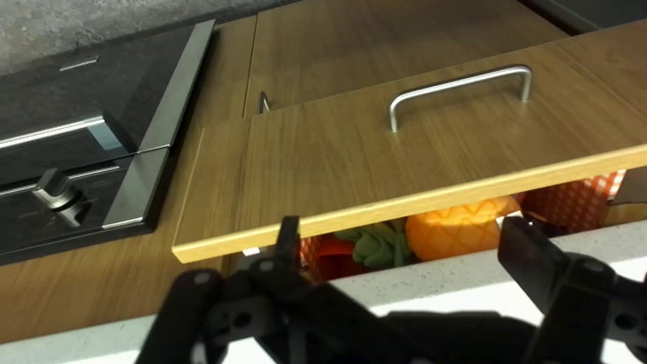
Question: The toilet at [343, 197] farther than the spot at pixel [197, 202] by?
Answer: This image doesn't seem to have a toilet in it.

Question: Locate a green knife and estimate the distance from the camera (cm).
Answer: No green knife in view, so I can't say.

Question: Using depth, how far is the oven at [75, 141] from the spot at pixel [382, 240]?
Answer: About 40.5 cm.

